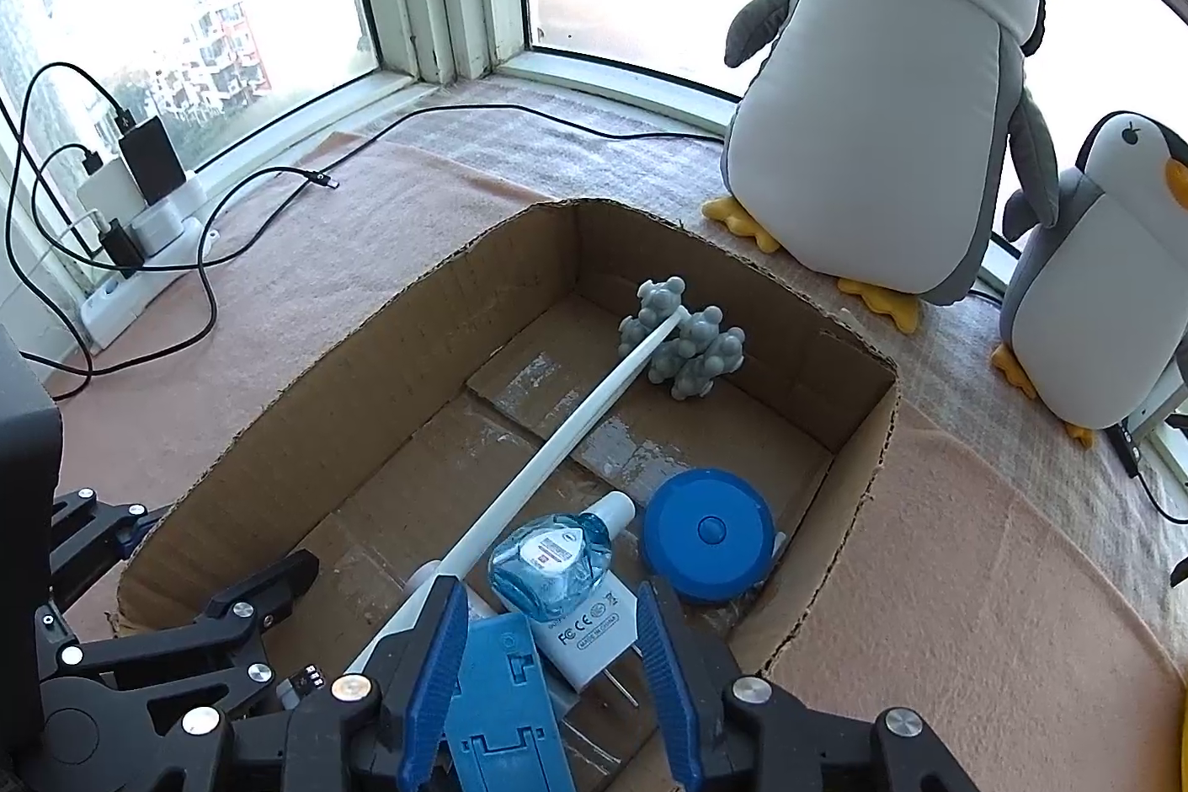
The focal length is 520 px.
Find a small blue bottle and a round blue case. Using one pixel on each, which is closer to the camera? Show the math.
Small blue bottle: at (553, 567), depth ≈ 15.0 cm
Round blue case: at (709, 533), depth ≈ 17.8 cm
Comparison: 15.0 < 17.8
Answer: small blue bottle
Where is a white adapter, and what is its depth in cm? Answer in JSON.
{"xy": [591, 634], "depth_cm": 15.8}
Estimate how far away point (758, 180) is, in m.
0.26
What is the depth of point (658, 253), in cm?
20.9
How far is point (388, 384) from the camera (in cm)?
20.2
